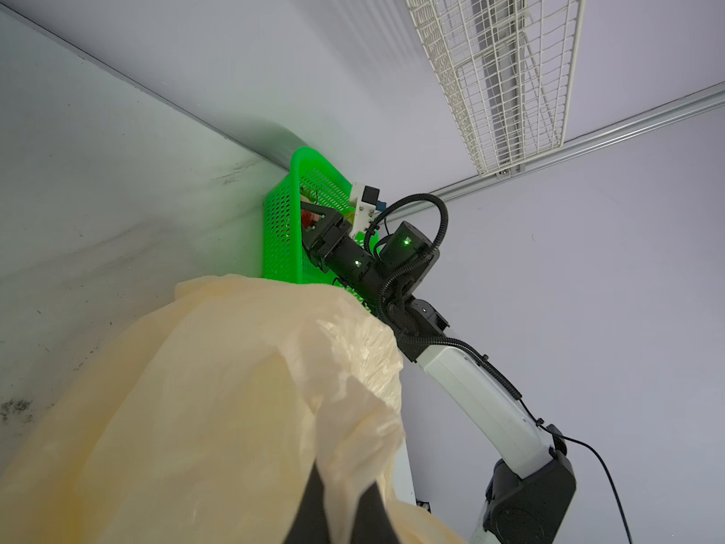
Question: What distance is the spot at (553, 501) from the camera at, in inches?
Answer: Approximately 14 in.

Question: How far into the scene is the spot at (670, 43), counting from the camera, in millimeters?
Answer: Approximately 481 mm.

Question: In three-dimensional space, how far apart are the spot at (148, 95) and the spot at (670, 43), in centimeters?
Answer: Approximately 74 cm.

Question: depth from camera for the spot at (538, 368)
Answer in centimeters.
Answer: Approximately 73 cm.

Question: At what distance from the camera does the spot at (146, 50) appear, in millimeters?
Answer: Approximately 320 mm.

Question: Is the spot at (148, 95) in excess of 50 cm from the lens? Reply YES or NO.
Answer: NO.

